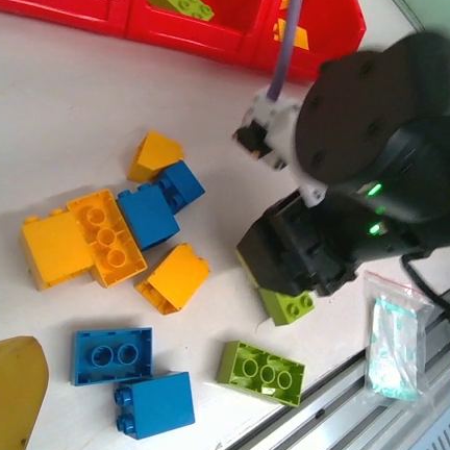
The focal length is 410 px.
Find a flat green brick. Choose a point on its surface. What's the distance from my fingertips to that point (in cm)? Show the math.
Where the fingertips would meet: pixel (249, 357), depth ~ 9.4 cm
Flat green brick: pixel (260, 372), depth ~ 30.6 cm
Forward = object depth - fingertip depth = 30.6 - 9.4 = 21.2 cm
Right of the fingertips ~ 1.2 cm
Down from the fingertips ~ 9.1 cm
Straight-line distance = sqrt(forward**2 + right**2 + down**2) = sqrt(21.2**2 + 1.2**2 + 9.1**2) = 23.1 cm
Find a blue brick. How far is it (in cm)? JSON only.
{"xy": [158, 205], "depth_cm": 29.5}
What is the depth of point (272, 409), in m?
0.324
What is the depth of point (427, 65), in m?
0.133
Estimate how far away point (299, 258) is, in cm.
25.3
